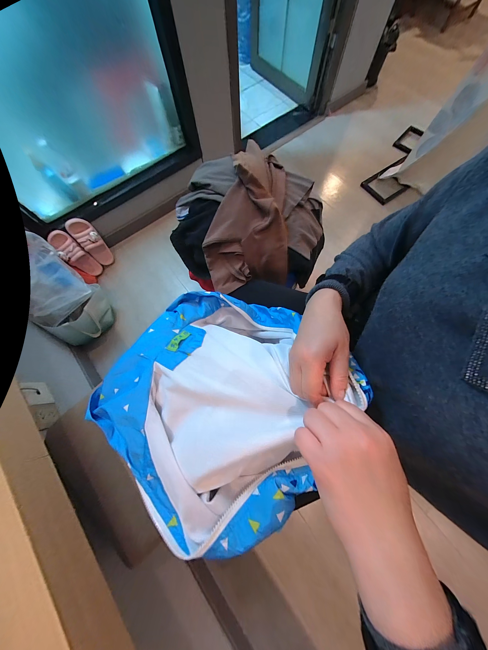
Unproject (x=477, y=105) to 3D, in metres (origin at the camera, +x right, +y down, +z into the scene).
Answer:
(0.939, -0.884, 0.832)

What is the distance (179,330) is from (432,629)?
1.219ft

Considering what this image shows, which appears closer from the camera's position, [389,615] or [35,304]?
[389,615]

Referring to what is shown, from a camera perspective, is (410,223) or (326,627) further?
(326,627)

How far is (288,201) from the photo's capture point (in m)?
0.58

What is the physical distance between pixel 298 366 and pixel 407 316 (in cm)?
11.6

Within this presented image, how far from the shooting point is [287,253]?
0.60 meters

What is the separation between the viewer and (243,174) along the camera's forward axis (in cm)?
52.5

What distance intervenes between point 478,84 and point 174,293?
1.48 metres

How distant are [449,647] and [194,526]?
23.4 centimetres

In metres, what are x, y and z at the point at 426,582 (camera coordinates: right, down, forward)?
(0.112, 0.159, 0.128)

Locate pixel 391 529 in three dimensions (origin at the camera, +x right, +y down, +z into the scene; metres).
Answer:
(0.101, 0.140, 0.141)

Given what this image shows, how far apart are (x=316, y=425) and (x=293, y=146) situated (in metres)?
1.66

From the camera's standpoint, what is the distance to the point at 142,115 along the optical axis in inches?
34.51

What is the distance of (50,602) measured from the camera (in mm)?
272

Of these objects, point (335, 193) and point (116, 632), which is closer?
point (116, 632)

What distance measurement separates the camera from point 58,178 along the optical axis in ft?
2.66

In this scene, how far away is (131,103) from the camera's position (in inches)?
33.12

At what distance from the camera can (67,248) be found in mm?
903

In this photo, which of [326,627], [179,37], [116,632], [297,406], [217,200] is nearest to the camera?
[297,406]

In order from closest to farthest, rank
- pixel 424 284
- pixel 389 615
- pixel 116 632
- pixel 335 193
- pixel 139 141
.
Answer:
pixel 389 615 < pixel 424 284 < pixel 116 632 < pixel 139 141 < pixel 335 193

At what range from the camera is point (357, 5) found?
94.6cm

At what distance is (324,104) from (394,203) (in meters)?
0.78
